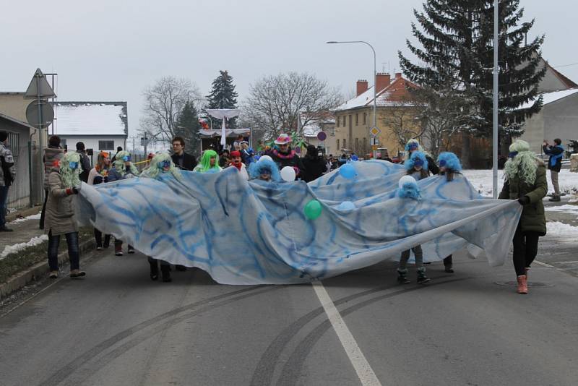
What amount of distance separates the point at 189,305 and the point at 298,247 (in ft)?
7.02

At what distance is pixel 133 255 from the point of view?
13.0 m

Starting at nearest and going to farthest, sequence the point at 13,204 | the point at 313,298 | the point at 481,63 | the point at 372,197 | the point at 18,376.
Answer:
the point at 18,376
the point at 313,298
the point at 372,197
the point at 13,204
the point at 481,63

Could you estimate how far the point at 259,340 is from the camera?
6.83m

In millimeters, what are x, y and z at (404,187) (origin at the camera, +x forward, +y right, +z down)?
(10164, 1581, -74)

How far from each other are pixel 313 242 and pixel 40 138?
9.57 metres

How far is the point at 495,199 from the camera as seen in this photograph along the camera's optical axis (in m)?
9.91

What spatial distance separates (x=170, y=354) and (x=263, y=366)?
0.90 m

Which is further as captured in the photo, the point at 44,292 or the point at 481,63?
the point at 481,63

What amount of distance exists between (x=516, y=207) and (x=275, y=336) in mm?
4163

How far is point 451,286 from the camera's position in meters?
9.79

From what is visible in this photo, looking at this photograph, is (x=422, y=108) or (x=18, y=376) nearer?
(x=18, y=376)

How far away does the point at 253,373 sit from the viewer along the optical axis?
577 cm

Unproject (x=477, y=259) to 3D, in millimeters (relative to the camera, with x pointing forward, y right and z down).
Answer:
(12633, 3202, 1120)

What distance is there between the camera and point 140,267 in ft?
38.0

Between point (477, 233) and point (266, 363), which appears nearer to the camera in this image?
point (266, 363)

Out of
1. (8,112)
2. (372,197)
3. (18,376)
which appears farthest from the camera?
(8,112)

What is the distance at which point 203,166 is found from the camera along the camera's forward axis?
1200 centimetres

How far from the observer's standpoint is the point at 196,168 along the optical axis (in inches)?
479

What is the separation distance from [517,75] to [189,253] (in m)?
43.5

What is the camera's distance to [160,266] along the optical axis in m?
10.8

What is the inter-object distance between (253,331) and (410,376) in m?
1.98

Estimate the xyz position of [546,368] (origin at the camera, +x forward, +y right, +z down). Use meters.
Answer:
(5.95, 2.05, 1.40)
